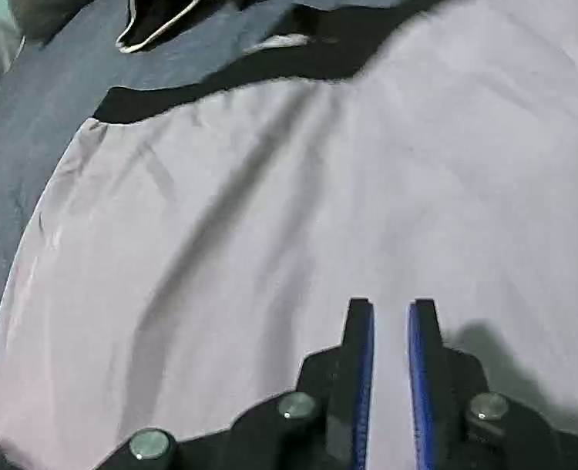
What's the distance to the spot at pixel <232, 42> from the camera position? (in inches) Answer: 16.0 inches.
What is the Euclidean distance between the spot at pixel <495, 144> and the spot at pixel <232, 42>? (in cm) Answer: 29.8 centimetres.
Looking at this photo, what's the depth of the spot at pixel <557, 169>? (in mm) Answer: 162 millimetres.
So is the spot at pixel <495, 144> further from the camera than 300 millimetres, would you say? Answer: No.
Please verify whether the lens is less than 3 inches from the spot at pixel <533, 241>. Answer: No.
